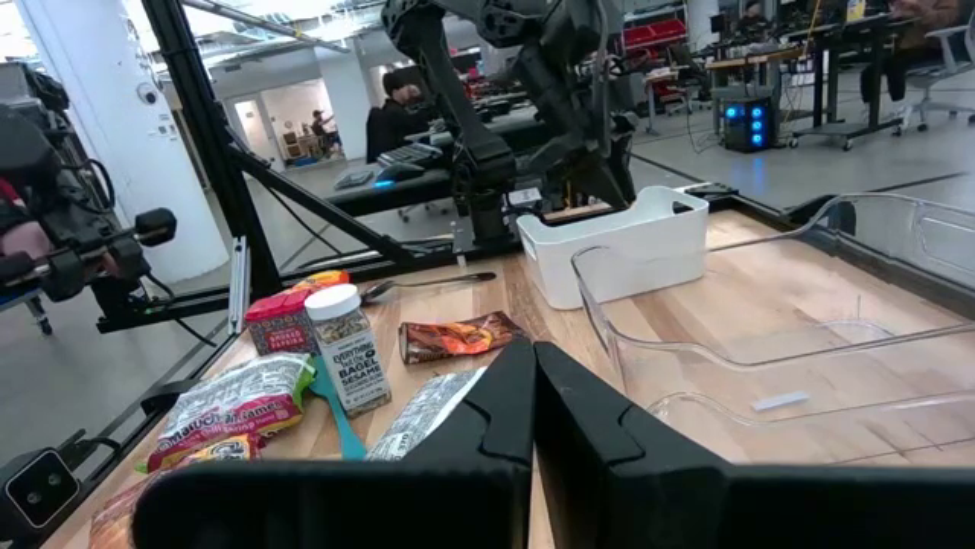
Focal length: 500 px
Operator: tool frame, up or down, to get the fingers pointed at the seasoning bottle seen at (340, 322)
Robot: down
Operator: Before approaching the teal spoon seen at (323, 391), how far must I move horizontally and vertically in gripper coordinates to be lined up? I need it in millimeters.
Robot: 169 mm left, then 212 mm down
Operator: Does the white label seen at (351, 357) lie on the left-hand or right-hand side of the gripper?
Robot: left
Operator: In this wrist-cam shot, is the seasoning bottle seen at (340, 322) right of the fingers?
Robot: no
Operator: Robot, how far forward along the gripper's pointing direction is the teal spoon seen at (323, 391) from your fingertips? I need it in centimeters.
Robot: 30.8 cm
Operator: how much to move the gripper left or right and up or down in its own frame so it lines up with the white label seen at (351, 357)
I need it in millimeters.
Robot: 129 mm left, then 157 mm down
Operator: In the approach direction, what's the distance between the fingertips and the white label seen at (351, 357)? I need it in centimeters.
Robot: 27.6 cm
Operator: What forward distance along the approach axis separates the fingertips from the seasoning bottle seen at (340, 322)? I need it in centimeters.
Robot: 27.3 cm
